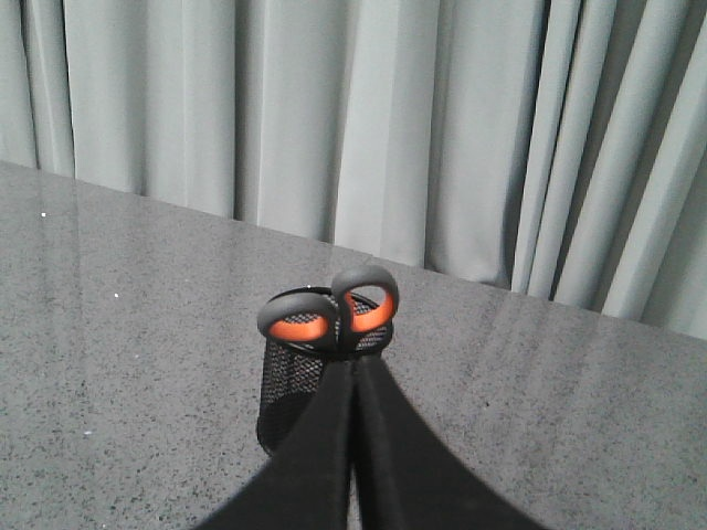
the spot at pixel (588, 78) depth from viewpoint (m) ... 0.608
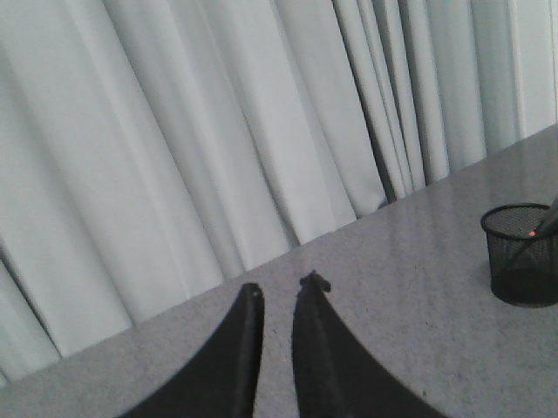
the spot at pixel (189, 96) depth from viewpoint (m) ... 0.638
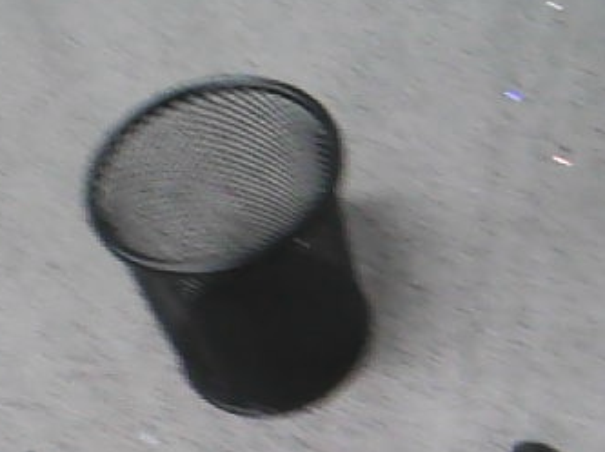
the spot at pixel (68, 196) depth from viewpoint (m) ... 0.442
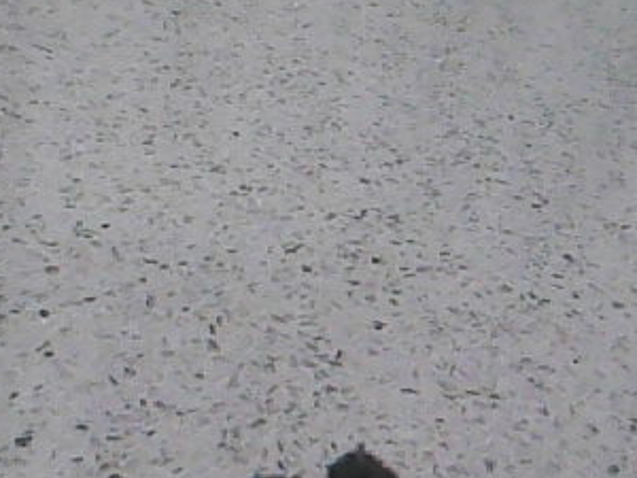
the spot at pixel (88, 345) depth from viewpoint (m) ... 0.199
